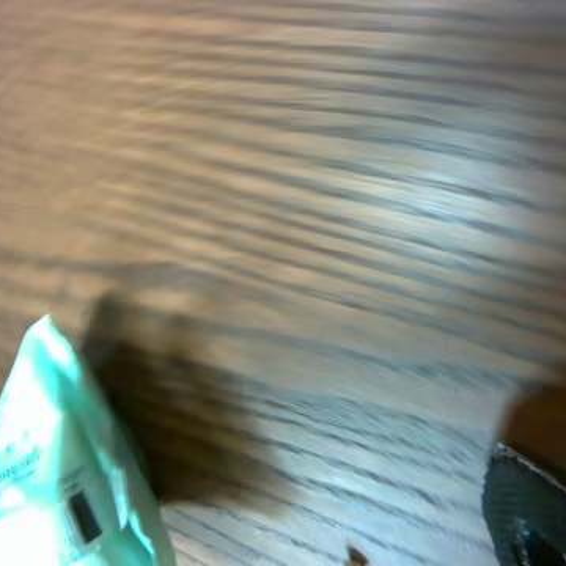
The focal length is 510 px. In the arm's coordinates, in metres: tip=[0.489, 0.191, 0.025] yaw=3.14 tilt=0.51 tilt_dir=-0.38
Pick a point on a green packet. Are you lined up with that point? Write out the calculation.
Green packet: at (74, 513)
Going straight down, the gripper lands at: (297, 399)
Error right in the picture ≈ -0.038 m
Error up in the picture ≈ -0.021 m
Picture right, in the arm's axes = (cos(yaw), sin(yaw)) = (cos(3.14), sin(3.14)) = (-1.000, 0.002)
Picture up, in the arm's axes = (-sin(yaw), cos(yaw)) = (-0.002, -1.000)
Move = error right × picture right + error up × picture up = -0.038 × (-1.000, 0.002) + (-0.021) × (-0.002, -1.000) = (0.038, 0.021) m
Goal = tip + move = (0.489, 0.191) + (0.038, 0.021) = (0.527, 0.212) m
Distance to move = √(0.038² + 0.021²) = 0.043 m
Lined up (within 0.02 m)? 0.043 ≥ 0.02, so no
